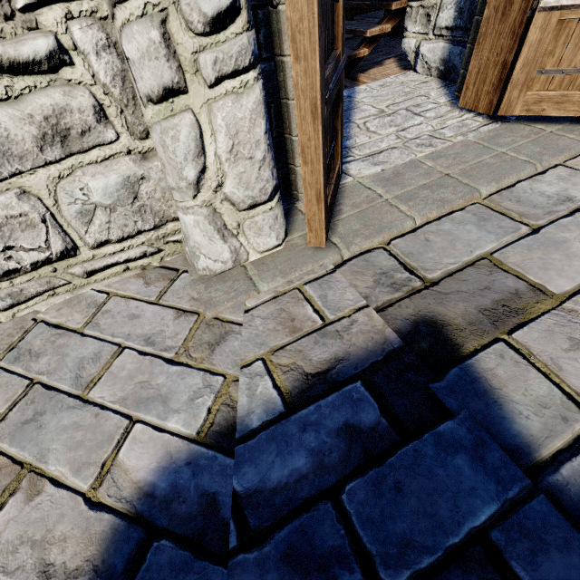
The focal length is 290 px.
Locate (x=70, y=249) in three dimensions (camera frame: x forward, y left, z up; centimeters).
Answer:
(154, 116, 21)

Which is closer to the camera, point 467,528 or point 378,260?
point 467,528

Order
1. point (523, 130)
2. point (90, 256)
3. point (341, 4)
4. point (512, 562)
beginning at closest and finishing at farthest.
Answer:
point (512, 562) < point (341, 4) < point (90, 256) < point (523, 130)

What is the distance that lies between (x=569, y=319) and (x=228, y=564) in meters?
1.62

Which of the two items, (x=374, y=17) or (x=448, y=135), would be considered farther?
(x=374, y=17)

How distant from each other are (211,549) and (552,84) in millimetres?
3450

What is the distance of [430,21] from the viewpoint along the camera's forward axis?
3273 millimetres

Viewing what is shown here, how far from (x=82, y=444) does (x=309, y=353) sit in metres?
0.96

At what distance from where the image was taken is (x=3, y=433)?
121cm

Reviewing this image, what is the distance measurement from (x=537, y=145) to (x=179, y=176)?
2.58 meters

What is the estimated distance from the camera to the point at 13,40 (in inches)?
39.8

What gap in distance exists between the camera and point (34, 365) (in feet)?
4.61

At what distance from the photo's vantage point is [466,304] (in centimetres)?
141

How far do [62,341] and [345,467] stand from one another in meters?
1.48

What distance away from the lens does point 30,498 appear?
41.1 inches

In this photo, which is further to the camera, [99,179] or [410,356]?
[99,179]

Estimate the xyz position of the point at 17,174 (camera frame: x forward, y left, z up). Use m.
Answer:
(1.25, 1.17, 0.50)

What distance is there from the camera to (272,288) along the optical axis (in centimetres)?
157

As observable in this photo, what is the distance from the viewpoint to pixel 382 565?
2.67ft

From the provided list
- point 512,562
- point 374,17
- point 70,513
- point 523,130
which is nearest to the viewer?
point 512,562

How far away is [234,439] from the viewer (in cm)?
110

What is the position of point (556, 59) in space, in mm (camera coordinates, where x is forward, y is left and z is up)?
(2066, -1902, 1643)

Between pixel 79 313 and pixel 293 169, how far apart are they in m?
1.52
